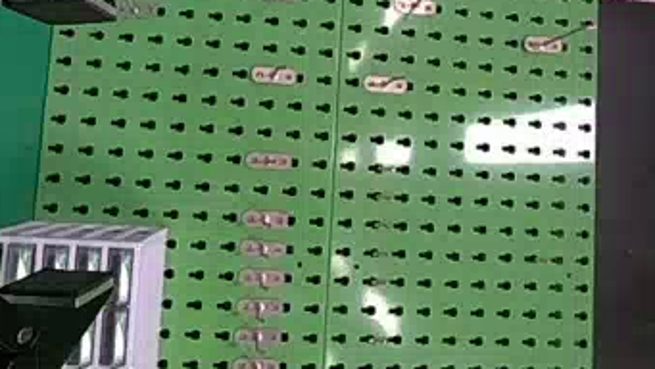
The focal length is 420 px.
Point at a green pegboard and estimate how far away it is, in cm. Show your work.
Pixel: (435, 189)
Edges: (45, 142), (592, 142)
Size in pixels = 592 - 45 = 547 px
Physical size: about 98.6 cm
Depth = focal length * physical size / size in pixels = 420 * 98.6 / 547 = 75.7 cm
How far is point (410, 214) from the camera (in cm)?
74.1
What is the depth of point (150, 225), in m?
0.702
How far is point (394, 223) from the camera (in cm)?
74.0
